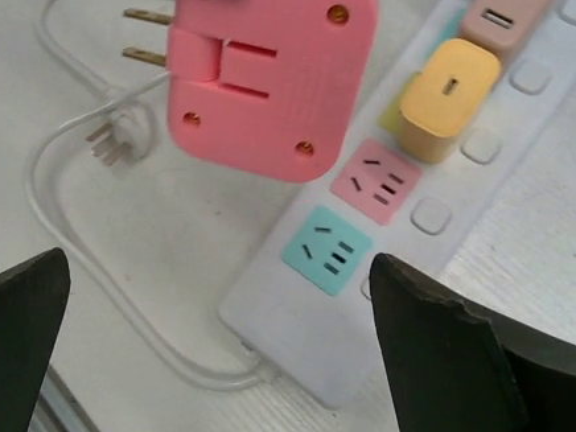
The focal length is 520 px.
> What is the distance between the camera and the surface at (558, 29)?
26.1 centimetres.
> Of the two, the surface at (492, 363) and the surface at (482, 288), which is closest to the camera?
The surface at (492, 363).
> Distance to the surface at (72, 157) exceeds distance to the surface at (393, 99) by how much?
5.5 centimetres.
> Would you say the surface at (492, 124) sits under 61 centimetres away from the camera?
Yep.
